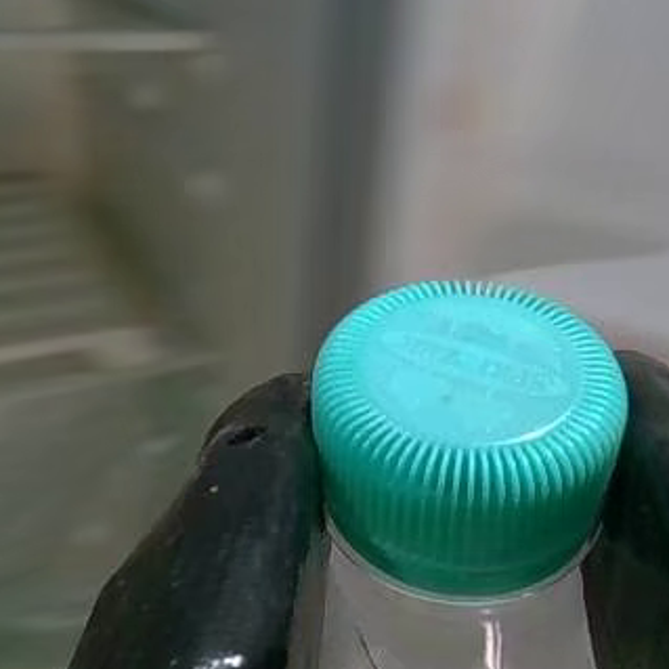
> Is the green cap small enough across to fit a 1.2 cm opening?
no
